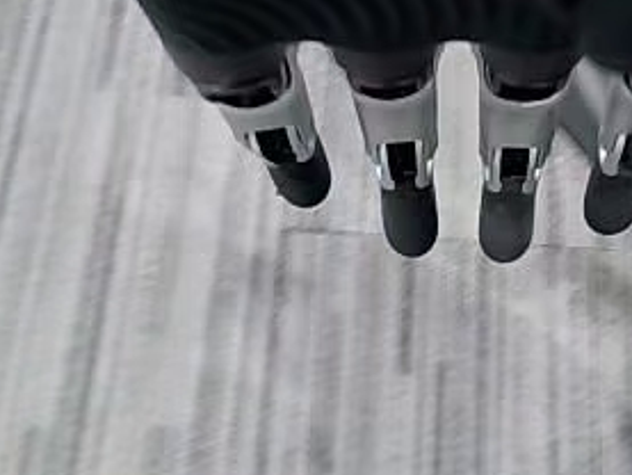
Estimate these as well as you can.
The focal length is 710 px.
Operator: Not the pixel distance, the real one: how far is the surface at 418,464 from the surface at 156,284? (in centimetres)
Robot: around 27.4 cm
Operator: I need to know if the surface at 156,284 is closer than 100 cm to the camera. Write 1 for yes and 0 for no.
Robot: 1
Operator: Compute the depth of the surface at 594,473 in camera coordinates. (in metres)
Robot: around 0.530 m
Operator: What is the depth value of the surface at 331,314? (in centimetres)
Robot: around 63.1 cm
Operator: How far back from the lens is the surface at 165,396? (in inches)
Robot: around 24.5 in
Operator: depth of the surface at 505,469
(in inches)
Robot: around 21.3 in
